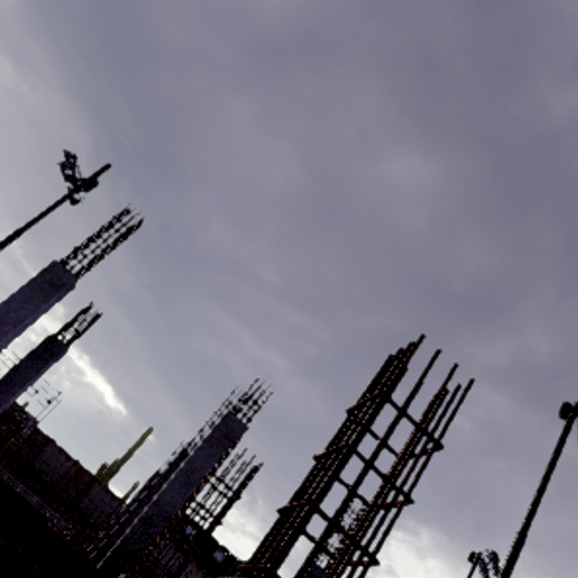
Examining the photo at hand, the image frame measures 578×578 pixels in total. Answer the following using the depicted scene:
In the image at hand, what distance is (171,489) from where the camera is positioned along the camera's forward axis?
1270 cm

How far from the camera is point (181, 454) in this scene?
17.9 m

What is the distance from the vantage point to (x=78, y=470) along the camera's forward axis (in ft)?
138

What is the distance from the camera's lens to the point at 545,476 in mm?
21307

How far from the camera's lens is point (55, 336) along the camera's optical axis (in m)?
18.0

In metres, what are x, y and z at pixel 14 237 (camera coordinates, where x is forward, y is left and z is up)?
(28.71, 12.41, 2.37)

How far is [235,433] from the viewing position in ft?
44.5

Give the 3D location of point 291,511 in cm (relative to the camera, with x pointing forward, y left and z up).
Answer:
(365, -3, -129)

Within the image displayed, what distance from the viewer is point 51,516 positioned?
2355 centimetres

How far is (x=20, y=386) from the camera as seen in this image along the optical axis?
56.4 feet

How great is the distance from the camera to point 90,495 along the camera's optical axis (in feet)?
137
